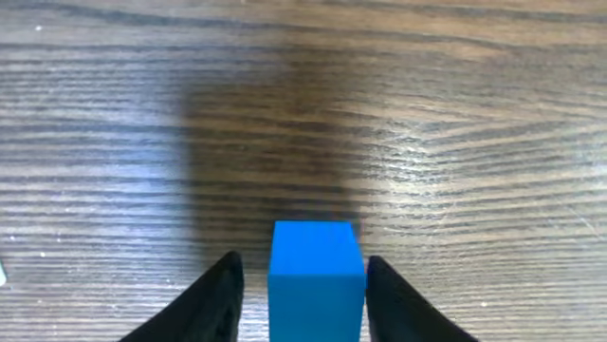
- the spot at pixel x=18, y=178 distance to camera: 9.6 centimeters
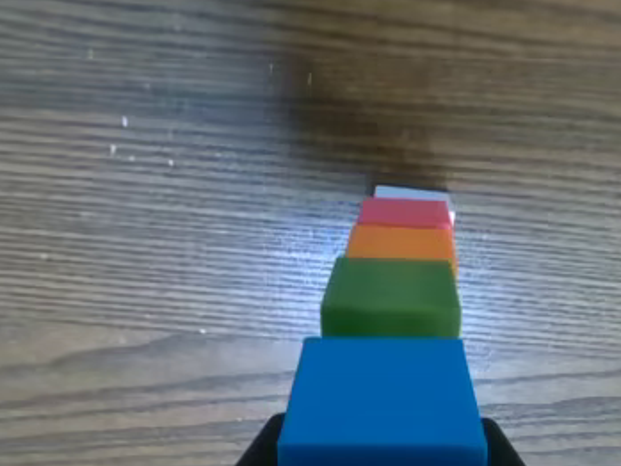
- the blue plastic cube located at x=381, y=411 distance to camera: 7.9 centimeters
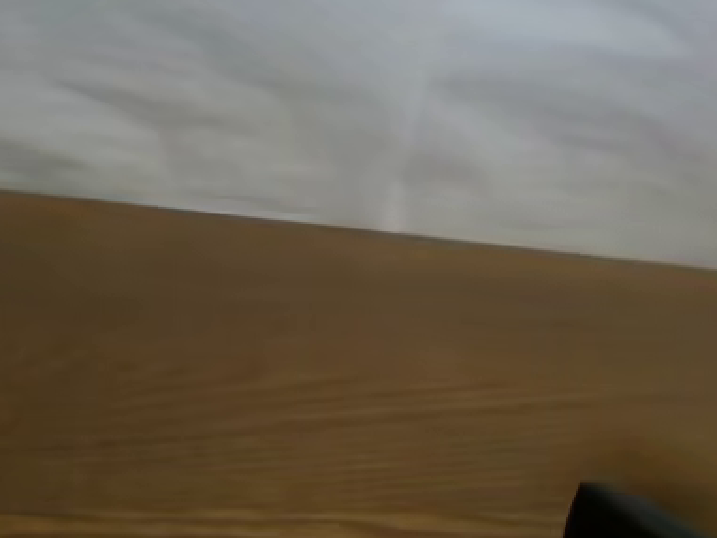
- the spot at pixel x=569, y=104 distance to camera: 68.8 centimeters
